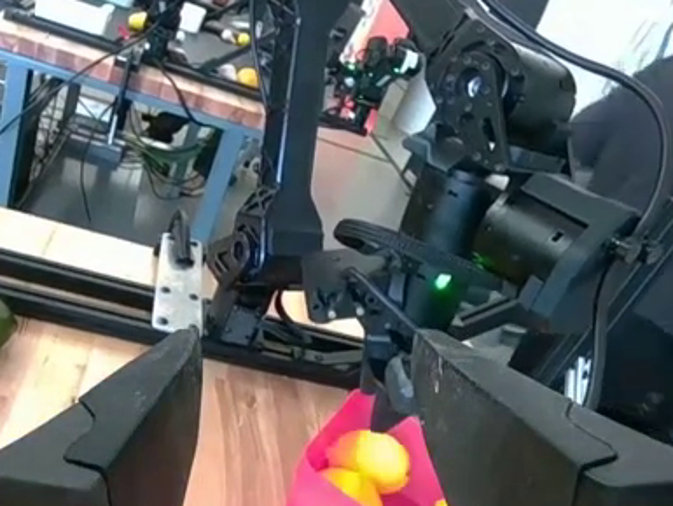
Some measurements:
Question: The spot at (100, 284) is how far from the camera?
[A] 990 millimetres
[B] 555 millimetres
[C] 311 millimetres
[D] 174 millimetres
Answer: [B] 555 millimetres

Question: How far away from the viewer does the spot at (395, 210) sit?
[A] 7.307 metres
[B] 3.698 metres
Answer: [B] 3.698 metres

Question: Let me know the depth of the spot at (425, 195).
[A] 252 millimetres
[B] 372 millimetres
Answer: [B] 372 millimetres

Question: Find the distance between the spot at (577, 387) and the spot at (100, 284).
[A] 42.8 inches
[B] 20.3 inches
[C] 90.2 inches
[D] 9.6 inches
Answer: [B] 20.3 inches

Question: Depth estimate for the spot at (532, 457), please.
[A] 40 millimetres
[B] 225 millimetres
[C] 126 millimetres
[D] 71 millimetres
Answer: [D] 71 millimetres

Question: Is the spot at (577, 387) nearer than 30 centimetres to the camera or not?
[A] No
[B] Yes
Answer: [A] No

